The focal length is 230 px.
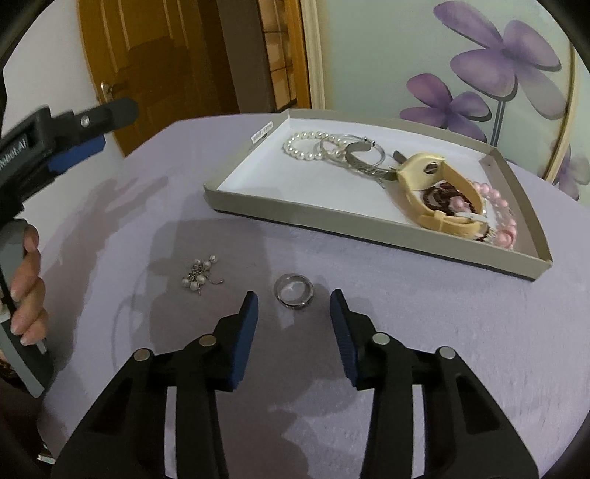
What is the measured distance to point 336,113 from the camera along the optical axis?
0.28 m

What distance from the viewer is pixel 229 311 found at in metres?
0.15

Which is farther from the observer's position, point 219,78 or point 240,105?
point 240,105

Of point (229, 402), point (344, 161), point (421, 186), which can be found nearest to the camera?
point (229, 402)

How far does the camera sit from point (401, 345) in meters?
0.07

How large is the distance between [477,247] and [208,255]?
8.10 inches

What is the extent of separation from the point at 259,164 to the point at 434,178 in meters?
0.18

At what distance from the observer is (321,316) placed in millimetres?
136

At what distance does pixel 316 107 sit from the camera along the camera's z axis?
2.113 feet

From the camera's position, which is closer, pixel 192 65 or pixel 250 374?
pixel 250 374

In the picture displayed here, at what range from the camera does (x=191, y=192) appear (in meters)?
0.23

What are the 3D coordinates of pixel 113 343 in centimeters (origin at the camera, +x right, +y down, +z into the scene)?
(-16.1, 9.0, 13.8)

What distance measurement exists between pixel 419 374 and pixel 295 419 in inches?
3.08

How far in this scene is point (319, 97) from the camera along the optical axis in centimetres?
61.3

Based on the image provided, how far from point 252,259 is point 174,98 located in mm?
1468

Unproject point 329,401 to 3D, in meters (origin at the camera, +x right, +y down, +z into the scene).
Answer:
(0.020, 0.090, 0.104)

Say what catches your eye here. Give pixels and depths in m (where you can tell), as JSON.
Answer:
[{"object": "plain lilac tablecloth", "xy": [461, 350]}, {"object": "cream strap", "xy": [435, 192], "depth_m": 0.179}, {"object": "white pearl bracelet", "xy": [304, 146]}, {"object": "silver ring", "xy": [294, 290]}]

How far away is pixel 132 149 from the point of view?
3.138ft
